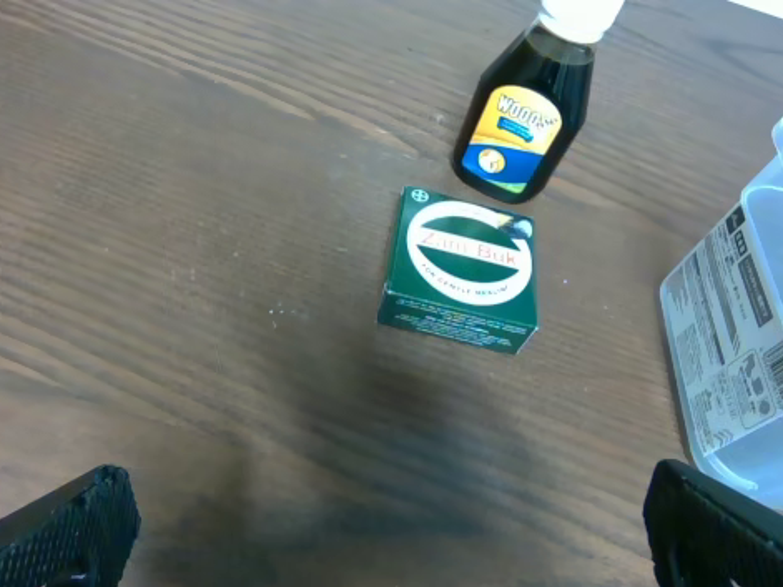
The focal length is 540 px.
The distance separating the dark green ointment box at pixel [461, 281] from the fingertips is 14.0 cm.
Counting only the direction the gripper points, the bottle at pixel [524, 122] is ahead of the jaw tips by 19.3 cm.
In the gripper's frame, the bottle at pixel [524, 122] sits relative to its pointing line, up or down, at 3.6 cm up.
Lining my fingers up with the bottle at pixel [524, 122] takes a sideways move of 6.9 cm to the right.
